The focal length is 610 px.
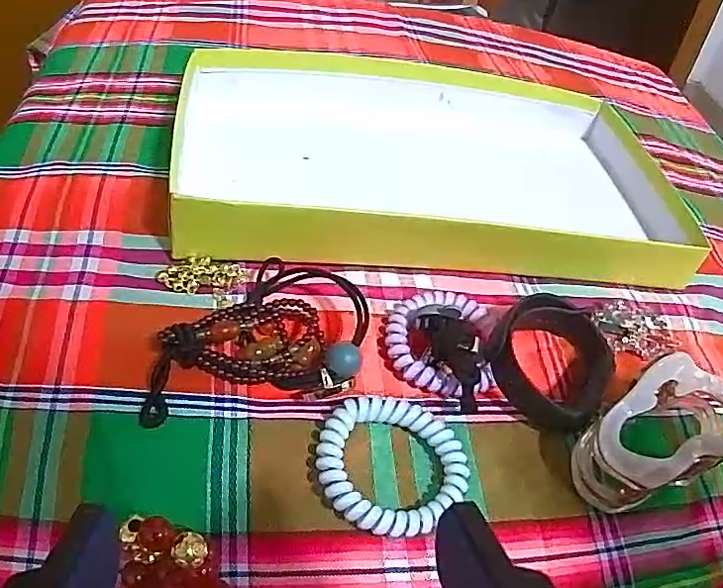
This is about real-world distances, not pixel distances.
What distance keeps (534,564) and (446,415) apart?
0.066 m

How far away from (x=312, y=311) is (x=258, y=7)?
1.094ft

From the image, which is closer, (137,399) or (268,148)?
(137,399)

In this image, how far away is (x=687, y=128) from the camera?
489 mm

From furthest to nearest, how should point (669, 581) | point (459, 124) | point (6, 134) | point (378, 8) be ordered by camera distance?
1. point (378, 8)
2. point (459, 124)
3. point (6, 134)
4. point (669, 581)

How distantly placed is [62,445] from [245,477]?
2.55 inches

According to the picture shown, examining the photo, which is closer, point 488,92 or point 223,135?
point 223,135

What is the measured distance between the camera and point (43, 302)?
0.224 metres

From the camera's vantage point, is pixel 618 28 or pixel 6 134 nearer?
pixel 6 134

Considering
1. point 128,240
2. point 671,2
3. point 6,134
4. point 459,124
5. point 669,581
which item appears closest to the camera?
point 669,581

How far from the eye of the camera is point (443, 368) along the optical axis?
23.3 centimetres

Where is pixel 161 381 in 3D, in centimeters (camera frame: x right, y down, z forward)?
(-7.0, 3.1, 20.6)

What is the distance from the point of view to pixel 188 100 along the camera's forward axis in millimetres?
322

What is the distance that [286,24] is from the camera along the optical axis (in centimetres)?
45.1

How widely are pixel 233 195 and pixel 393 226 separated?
82 millimetres

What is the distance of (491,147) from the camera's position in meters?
0.367

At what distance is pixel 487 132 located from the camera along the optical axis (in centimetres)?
38.0

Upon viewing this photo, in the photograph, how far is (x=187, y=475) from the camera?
0.190 m

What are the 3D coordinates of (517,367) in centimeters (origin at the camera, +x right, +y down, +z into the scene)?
(6.0, 2.7, 22.5)

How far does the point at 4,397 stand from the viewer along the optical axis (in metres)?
0.192

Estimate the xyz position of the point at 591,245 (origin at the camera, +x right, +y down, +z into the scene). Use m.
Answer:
(0.114, -0.025, 0.285)

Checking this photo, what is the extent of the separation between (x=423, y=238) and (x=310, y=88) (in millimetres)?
150

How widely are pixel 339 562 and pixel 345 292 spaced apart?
0.383ft
